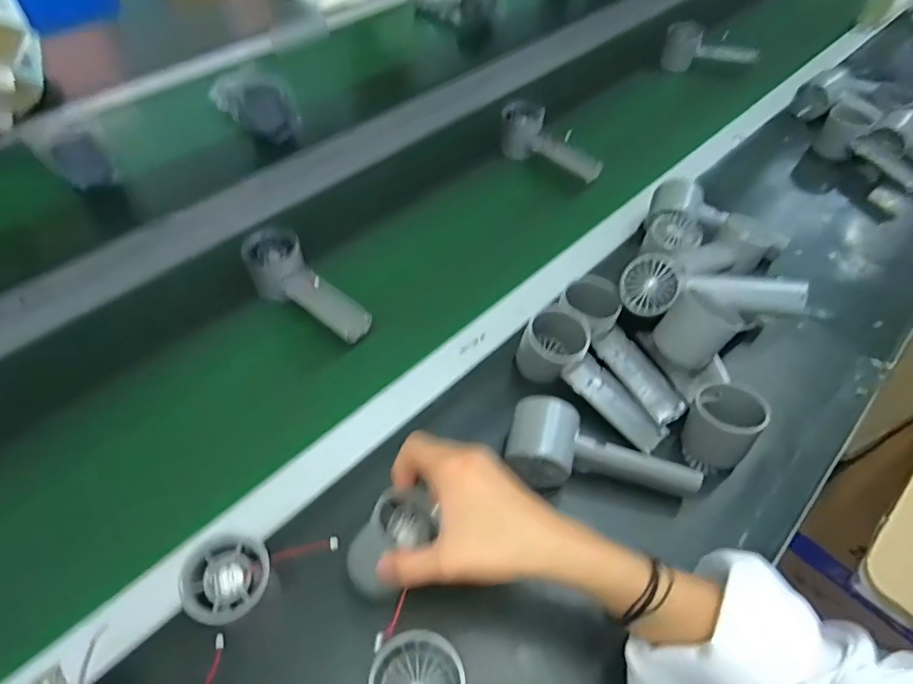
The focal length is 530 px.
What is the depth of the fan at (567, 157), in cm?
72.8
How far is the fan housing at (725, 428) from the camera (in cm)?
46.7
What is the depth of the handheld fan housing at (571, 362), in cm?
49.7
